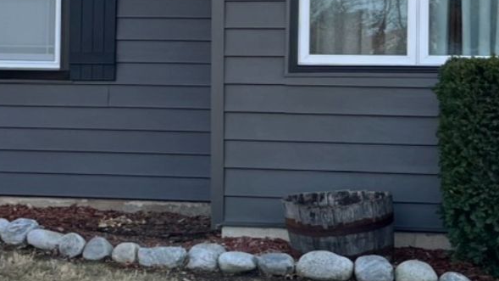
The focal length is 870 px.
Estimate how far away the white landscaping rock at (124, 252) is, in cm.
519.1
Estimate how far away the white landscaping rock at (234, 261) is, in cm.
493.8
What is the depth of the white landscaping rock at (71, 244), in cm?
536.3
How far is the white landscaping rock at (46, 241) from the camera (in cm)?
550.4
